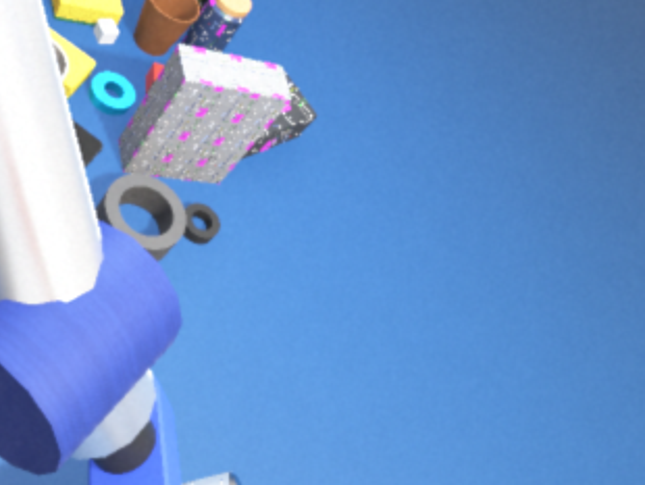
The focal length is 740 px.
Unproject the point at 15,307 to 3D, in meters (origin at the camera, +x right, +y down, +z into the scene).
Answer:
(-0.155, 0.033, 0.358)

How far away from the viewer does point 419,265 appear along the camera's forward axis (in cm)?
126.4

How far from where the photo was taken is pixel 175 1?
1133 millimetres

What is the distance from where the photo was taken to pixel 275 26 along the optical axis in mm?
1364

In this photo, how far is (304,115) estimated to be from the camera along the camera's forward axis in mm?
1184

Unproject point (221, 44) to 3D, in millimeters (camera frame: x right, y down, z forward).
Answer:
(-161, -315, 1150)

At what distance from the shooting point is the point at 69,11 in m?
1.056

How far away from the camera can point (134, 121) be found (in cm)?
97.7

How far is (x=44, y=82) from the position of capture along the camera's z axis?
1.171 ft

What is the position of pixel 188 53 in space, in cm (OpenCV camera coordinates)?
(-16.5, -23.2, 88.1)

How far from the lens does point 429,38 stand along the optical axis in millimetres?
1660

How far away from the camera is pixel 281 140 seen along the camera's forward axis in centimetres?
119.8
